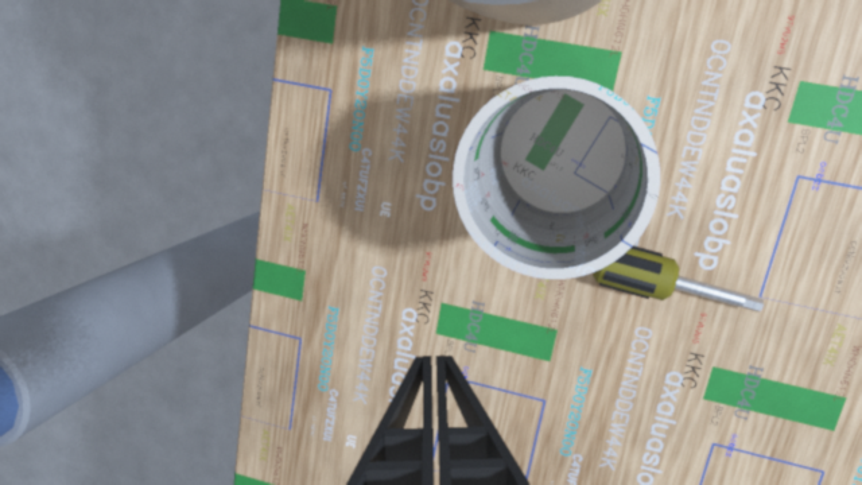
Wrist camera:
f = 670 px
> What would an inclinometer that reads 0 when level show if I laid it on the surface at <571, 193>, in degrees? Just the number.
0
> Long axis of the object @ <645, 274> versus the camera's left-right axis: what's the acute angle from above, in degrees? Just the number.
13
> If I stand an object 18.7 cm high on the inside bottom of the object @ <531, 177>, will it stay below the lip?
No.
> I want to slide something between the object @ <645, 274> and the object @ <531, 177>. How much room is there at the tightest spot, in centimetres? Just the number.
1.6
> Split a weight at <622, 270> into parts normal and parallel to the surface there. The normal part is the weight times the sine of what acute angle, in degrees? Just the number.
82
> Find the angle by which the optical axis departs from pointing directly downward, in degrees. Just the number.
19
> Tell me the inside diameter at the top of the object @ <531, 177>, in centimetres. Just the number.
7.2
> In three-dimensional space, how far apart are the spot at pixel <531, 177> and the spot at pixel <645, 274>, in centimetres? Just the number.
8.2
